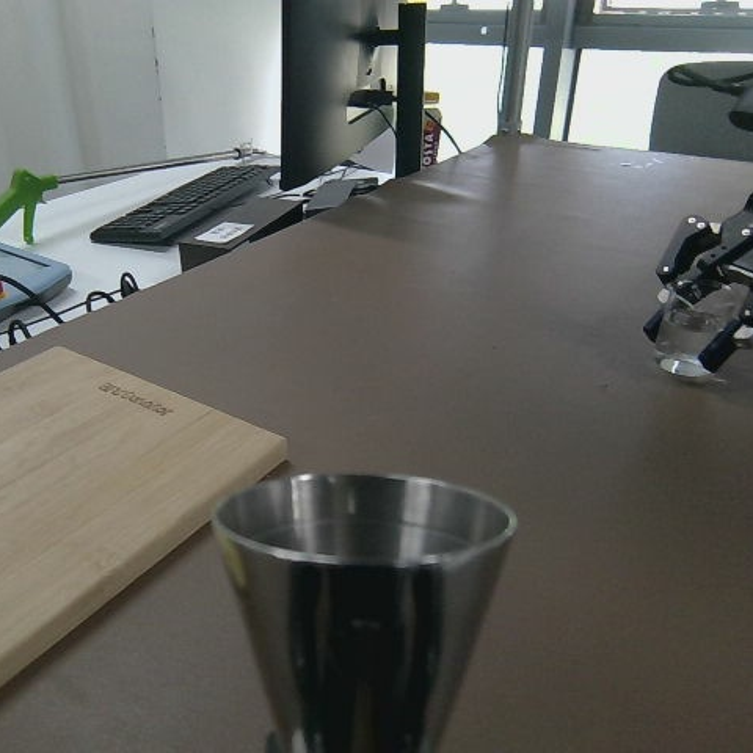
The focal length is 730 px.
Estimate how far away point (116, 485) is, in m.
0.436
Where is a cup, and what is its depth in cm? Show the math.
Position in the image: (697, 309)
Edge pixels: (684, 377), (708, 281)
Size in pixels = sqrt((708 - 684)^2 + (377 - 281)^2) = 99 px
Actual size: about 7.3 cm
Depth = focal length * actual size / size in pixels = 730 * 7.3 / 99 = 53.8 cm
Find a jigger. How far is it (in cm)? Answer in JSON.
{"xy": [363, 576], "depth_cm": 12.8}
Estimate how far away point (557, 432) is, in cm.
50.1
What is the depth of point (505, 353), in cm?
60.0
